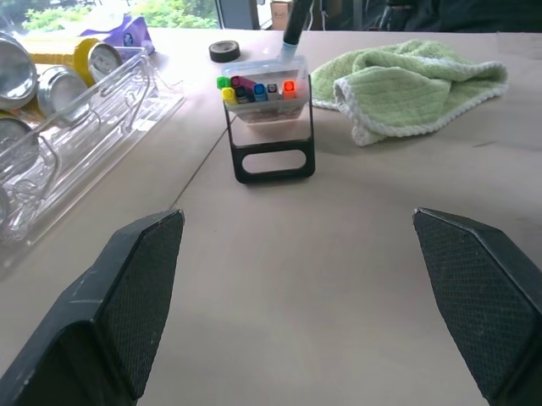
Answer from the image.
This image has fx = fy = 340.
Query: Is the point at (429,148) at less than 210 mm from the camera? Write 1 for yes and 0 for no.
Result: 0
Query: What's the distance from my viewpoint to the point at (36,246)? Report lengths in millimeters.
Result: Somewhere near 301 mm.
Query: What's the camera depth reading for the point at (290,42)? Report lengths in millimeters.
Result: 314 mm, roughly.
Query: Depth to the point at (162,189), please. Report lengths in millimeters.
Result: Approximately 339 mm.
